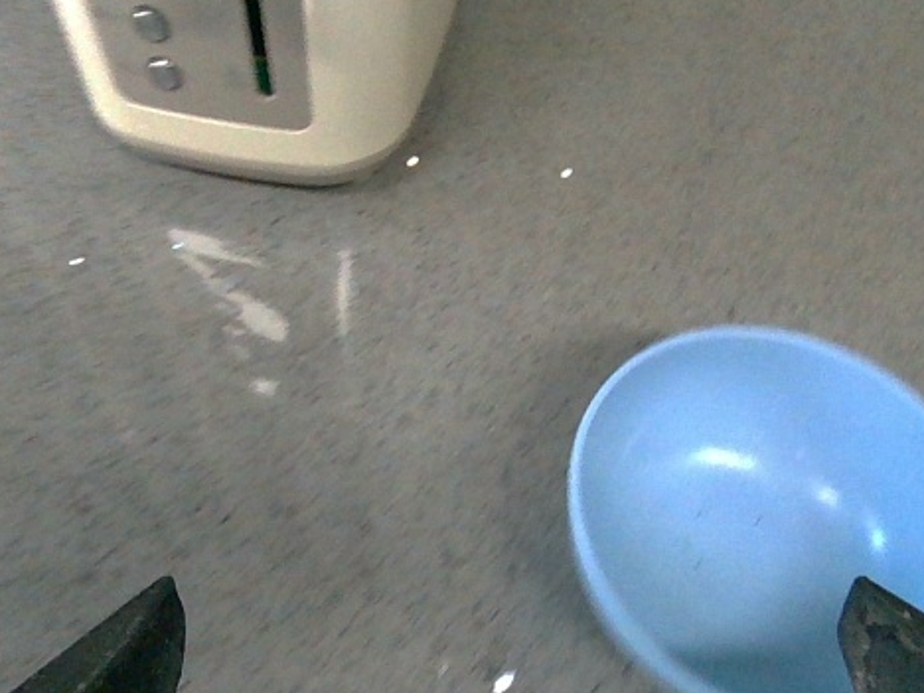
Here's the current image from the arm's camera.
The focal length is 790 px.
The gripper needs to line up with the blue bowl @ <759, 468>; what side-to-side move does that take? Answer: Right by 11.4 centimeters
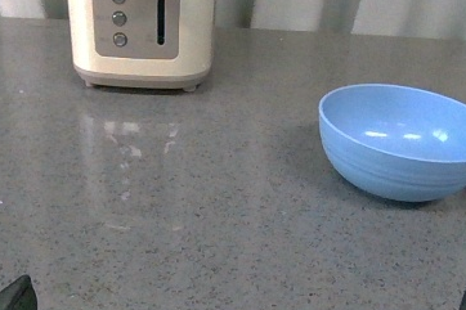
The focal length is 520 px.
The gripper needs to line up with the blue bowl @ <407, 144>; what side-to-side move does that take? Answer: Right by 17.6 centimeters
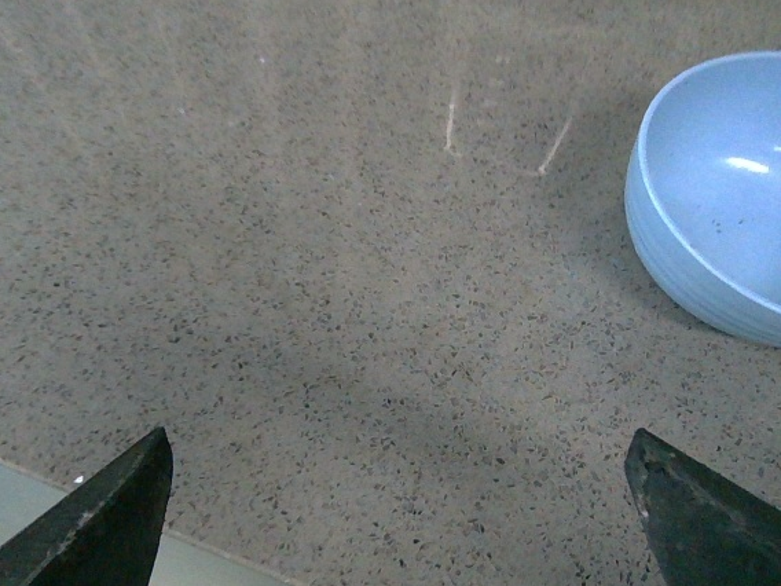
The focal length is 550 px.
The gripper needs to line up with the blue bowl @ <703, 183>; what side-to-side move does that take? Answer: Right by 17.1 centimeters
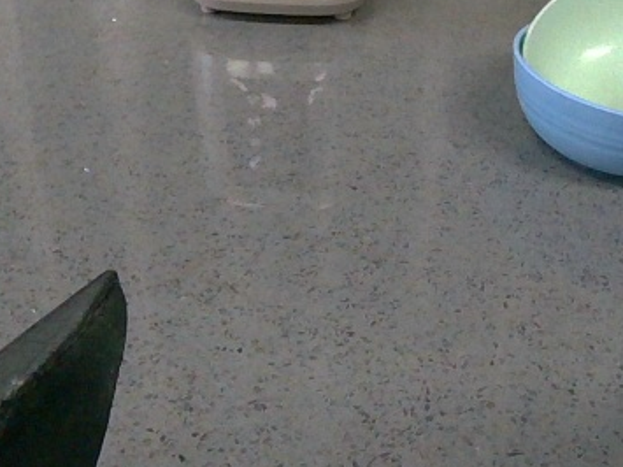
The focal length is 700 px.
The gripper needs to line up with the blue bowl @ <613, 141>; what side-to-side move does that take? Answer: Right by 13.1 centimeters
